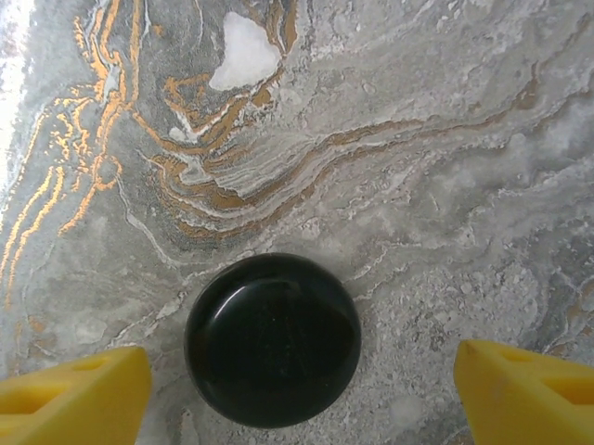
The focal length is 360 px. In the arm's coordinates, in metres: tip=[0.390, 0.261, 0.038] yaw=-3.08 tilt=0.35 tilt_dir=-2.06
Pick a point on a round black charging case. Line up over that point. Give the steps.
Round black charging case: pixel (271, 338)
Going straight down, the gripper lands at: (299, 352)
Gap right in the picture ~ -0.008 m
Gap up in the picture ~ 0.004 m
Picture right, in the arm's axes = (cos(yaw), sin(yaw)) = (cos(-3.08), sin(-3.08)) = (-0.998, -0.062)
Picture up, in the arm's axes = (-sin(yaw), cos(yaw)) = (0.062, -0.998)
Move = gap right * picture right + gap up * picture up = -0.008 * (-0.998, -0.062) + 0.004 * (0.062, -0.998) = (0.008, -0.003) m
Target = tip + move = (0.390, 0.261) + (0.008, -0.003) = (0.398, 0.258) m
Distance to move = sqrt(0.008**2 + (-0.003)**2) = 0.009 m
Lined up before the move (within 0.02 m)? 0.009 < 0.02, so yes
